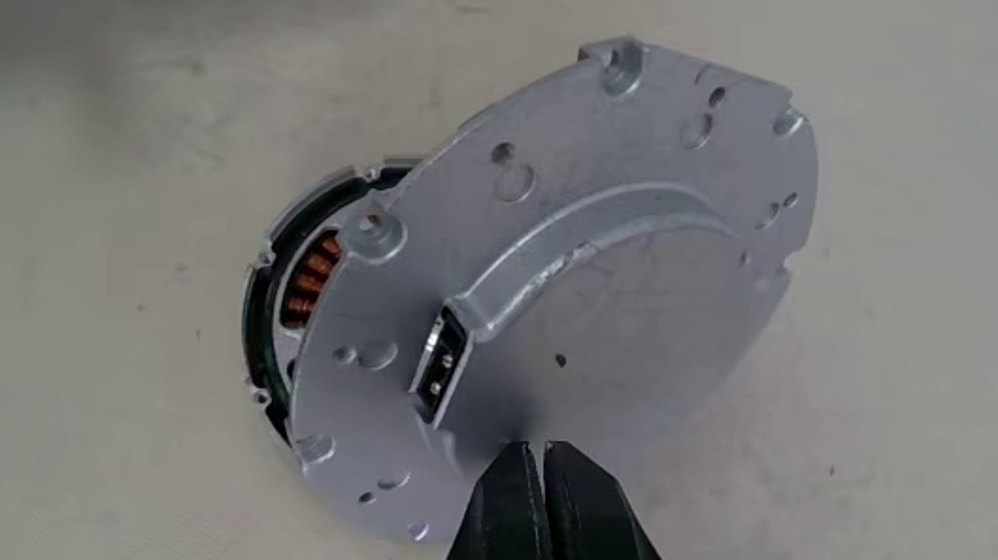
| the round grey metal motor housing depth (from camera) (millimeters) | 92 |
| the round grey metal motor housing length estimate (millimeters) | 118 |
